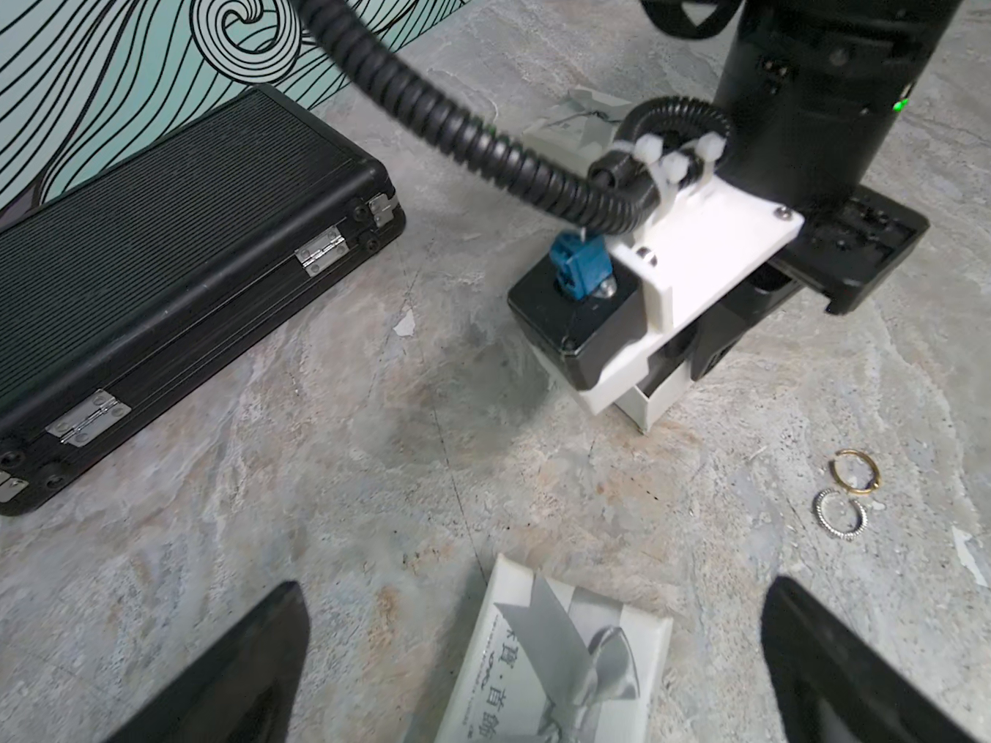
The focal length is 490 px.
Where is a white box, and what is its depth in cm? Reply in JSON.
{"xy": [555, 632], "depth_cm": 18.7}
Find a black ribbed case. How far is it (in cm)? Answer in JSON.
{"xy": [62, 330], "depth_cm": 29.8}
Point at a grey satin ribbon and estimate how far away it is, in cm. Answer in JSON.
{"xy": [584, 672], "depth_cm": 17.6}
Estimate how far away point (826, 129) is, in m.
0.150
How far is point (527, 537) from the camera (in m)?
0.247
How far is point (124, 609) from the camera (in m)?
0.260
